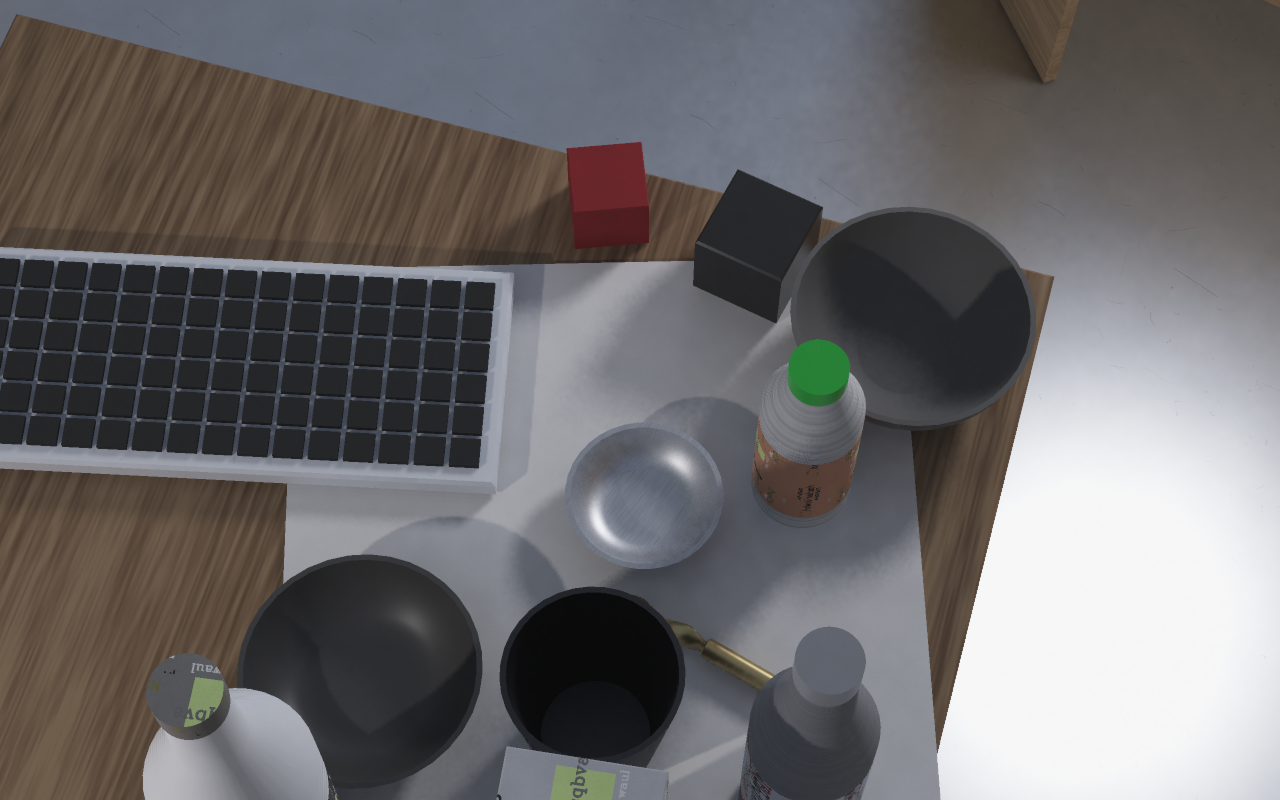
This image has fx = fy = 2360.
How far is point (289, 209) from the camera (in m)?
1.35
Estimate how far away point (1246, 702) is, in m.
2.21
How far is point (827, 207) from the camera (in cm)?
243.8
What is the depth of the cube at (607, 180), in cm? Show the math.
Real size ≈ 5.7 cm
Opposite edges: (604, 145), (613, 245)
Apparent size = √((613 - 604)² + (245 - 145)²) = 100 px
Depth = focal length · real size / apparent size = 2360 · 5.7 / 100 = 134.5 cm
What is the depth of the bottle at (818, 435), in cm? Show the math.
Real size ≈ 5.2 cm
Opposite edges: (757, 425), (859, 442)
Apparent size = √((859 - 757)² + (442 - 425)²) = 103 px
Depth = focal length · real size / apparent size = 2360 · 5.2 / 103 = 119.1 cm
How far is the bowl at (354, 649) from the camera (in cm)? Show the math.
Real size ≈ 12.2 cm
Opposite edges: (287, 580), (449, 746)
Apparent size = √((449 - 287)² + (746 - 580)²) = 232 px
Depth = focal length · real size / apparent size = 2360 · 12.2 / 232 = 124.1 cm
